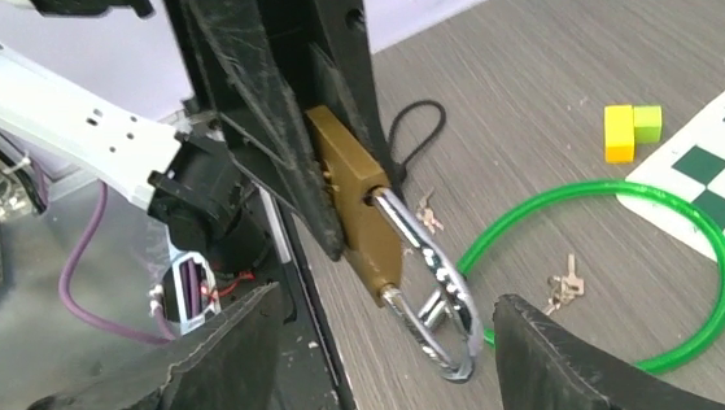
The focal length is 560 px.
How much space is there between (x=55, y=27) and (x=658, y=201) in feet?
2.263

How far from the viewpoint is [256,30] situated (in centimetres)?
19.5

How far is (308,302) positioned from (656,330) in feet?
1.003

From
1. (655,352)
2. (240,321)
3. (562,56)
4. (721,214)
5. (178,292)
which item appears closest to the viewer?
(240,321)

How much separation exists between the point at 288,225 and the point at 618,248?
331 millimetres

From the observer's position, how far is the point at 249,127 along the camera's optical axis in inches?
8.95

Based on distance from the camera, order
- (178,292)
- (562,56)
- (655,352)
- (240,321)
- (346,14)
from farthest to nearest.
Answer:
1. (562,56)
2. (178,292)
3. (655,352)
4. (346,14)
5. (240,321)

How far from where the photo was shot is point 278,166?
0.221m

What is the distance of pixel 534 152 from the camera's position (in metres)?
0.564

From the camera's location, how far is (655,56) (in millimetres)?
595

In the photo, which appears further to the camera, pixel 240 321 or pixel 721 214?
pixel 721 214

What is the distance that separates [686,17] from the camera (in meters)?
0.616

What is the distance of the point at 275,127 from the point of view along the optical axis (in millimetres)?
201

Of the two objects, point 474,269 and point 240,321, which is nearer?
point 240,321

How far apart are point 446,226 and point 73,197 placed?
51.4 centimetres

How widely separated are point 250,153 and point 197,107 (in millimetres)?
31

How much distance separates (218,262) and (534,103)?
37.2 centimetres

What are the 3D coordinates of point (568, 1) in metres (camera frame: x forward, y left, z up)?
(0.698, -0.258, 0.253)

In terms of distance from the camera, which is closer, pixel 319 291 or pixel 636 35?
pixel 319 291

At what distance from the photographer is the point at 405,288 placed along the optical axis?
1.686 feet

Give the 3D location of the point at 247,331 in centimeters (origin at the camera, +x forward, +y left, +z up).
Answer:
(11.5, 2.4, -2.6)

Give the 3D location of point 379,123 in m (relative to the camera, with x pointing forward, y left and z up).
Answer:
(0.207, -0.006, 0.029)

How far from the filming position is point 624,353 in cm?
41.3
